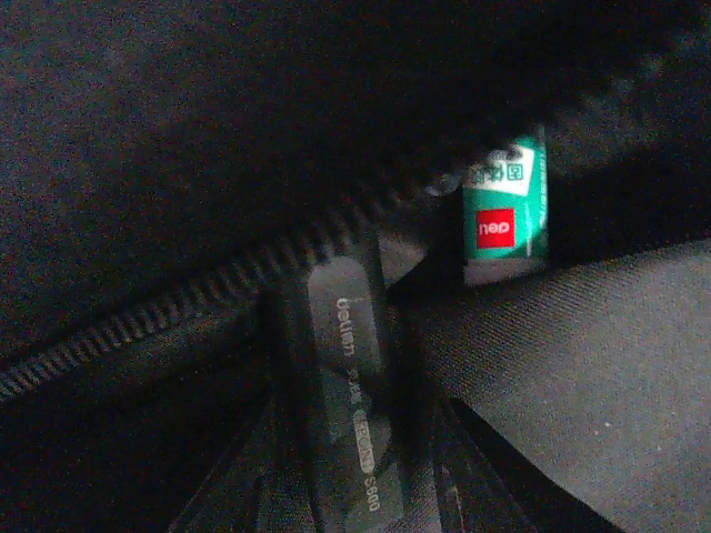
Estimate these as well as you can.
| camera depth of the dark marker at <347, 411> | 9.5 centimetres |
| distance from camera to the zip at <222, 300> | 10.0 centimetres |
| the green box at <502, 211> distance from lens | 9.8 centimetres |
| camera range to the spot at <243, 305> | 10.1 centimetres |
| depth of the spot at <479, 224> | 10.1 centimetres |
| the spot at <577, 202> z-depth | 10.8 centimetres |
